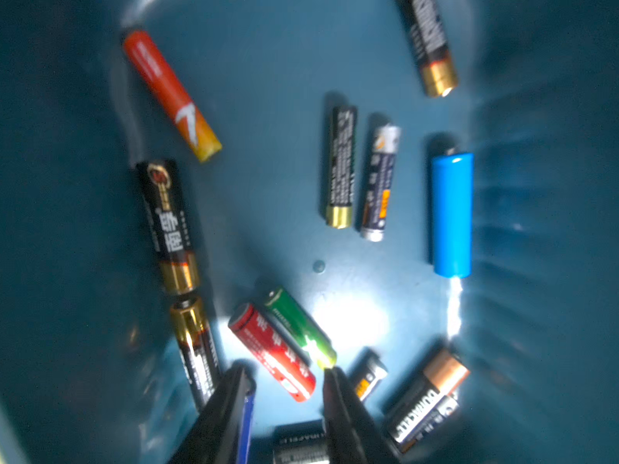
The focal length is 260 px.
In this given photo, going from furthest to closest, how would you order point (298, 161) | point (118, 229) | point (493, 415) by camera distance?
1. point (493, 415)
2. point (298, 161)
3. point (118, 229)

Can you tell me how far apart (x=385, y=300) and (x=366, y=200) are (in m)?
0.05

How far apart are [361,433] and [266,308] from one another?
0.06m

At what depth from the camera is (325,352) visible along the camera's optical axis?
11.8 centimetres

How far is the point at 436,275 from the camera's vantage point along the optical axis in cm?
13.0

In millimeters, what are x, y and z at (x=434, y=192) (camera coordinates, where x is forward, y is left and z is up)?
(113, -52, 15)

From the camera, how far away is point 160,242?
96mm

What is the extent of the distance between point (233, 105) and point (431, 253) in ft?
0.35

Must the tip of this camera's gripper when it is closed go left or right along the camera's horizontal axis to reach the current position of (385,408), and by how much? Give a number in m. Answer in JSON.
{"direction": "right", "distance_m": 0.047}

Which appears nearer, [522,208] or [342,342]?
[522,208]

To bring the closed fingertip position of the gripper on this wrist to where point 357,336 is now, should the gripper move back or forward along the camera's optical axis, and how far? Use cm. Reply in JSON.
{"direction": "forward", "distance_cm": 3.3}

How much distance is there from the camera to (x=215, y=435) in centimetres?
6.4

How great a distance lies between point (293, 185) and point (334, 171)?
0.02 metres

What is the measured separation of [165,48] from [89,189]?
0.05 metres

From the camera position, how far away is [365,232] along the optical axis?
0.11 m

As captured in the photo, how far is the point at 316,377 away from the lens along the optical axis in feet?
0.42

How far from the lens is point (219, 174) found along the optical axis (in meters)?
0.10

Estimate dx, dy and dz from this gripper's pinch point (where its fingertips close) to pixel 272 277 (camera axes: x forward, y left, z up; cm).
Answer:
(1.9, 0.9, 3.2)

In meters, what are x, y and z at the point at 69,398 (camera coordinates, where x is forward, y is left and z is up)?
(0.063, 0.063, -0.041)

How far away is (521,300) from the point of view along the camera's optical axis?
10.7 centimetres

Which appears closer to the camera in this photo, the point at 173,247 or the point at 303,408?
the point at 173,247

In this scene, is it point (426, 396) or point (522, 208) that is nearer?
point (522, 208)

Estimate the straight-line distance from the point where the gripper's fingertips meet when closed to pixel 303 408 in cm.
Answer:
4.7

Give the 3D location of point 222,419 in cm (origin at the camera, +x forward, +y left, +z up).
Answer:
(7.0, 2.4, -4.8)

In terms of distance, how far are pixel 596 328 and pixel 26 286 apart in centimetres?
15.7

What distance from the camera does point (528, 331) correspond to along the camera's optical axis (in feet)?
0.35

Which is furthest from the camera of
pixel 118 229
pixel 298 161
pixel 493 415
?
pixel 493 415
